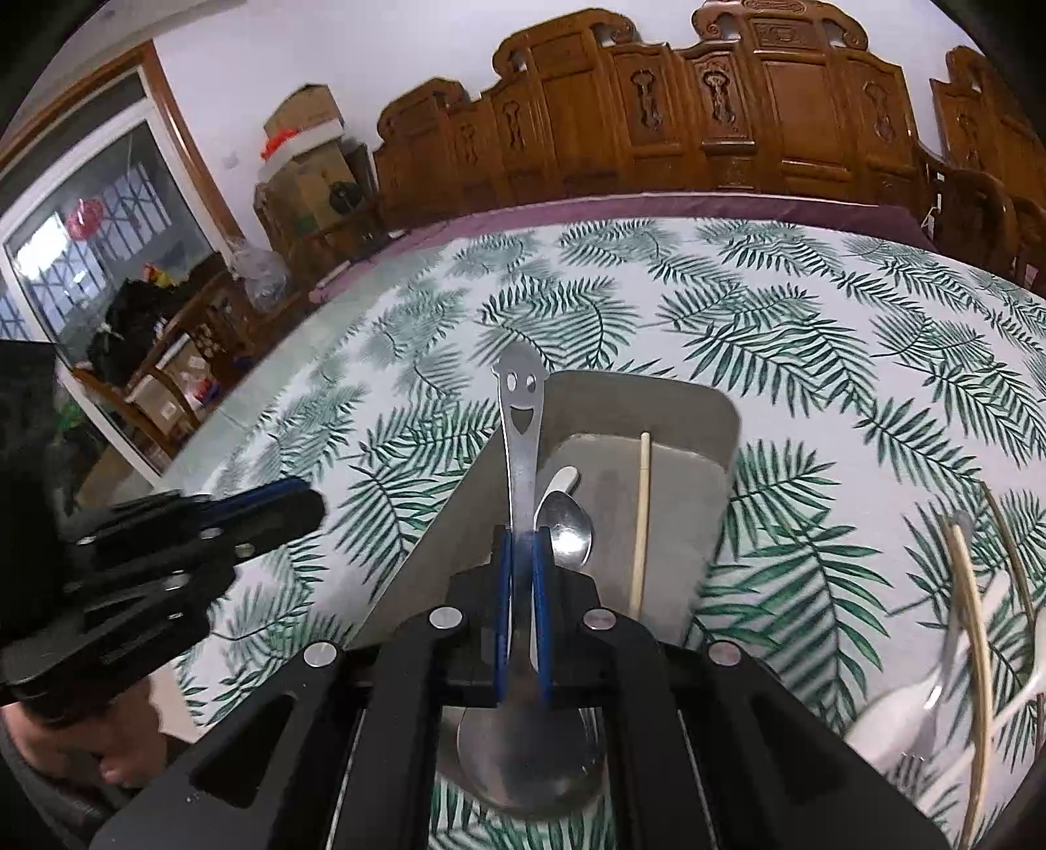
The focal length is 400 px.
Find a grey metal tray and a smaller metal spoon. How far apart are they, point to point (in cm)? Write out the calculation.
Grey metal tray: at (597, 414), depth ≈ 24.8 cm
Smaller metal spoon: at (568, 524), depth ≈ 21.0 cm
Offset in the image plane ≈ 6.4 cm
Depth offset = 24.8 − 21.0 = 3.8 cm
Distance = √(offset in the image plane² + depth offset²) = √(6.4² + 3.8²) = 7.4 cm
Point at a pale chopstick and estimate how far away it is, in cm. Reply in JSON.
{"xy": [644, 441], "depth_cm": 23.9}
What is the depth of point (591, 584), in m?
0.096
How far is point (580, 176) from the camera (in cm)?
108.9
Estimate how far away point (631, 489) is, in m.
0.225
